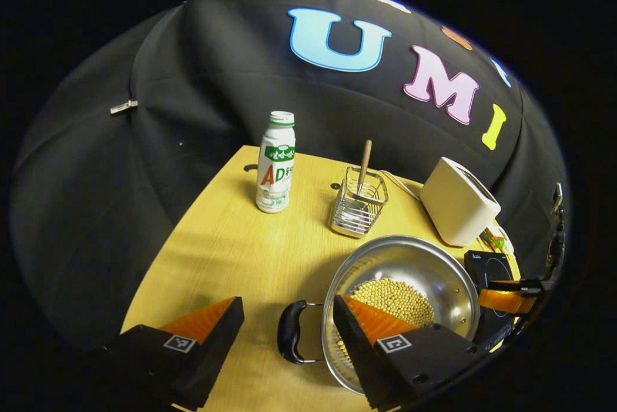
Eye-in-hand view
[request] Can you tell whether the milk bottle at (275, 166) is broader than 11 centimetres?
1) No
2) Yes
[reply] 1)
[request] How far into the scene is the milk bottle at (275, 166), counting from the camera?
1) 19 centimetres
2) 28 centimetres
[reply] 2)
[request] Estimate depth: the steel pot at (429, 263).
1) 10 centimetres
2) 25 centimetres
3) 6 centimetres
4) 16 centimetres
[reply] 2)
